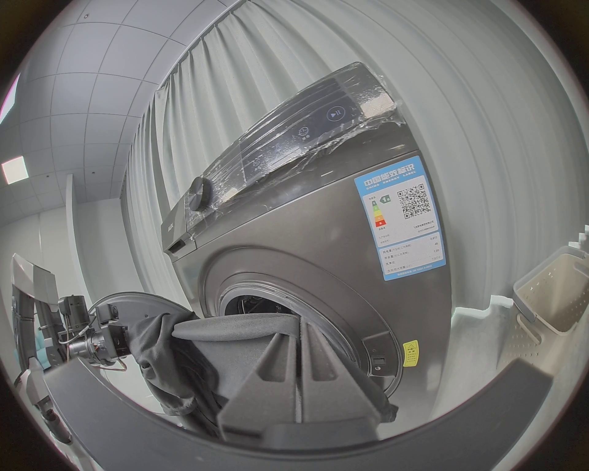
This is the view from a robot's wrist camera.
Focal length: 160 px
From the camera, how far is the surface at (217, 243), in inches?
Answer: 10.2 in
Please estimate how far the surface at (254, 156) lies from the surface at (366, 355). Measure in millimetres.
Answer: 320 mm
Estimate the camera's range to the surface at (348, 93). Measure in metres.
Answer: 0.124 m
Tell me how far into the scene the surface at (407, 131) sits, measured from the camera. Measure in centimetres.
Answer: 11.4 cm
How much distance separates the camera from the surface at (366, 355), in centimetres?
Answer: 18.9 cm
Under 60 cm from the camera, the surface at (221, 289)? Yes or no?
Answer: yes
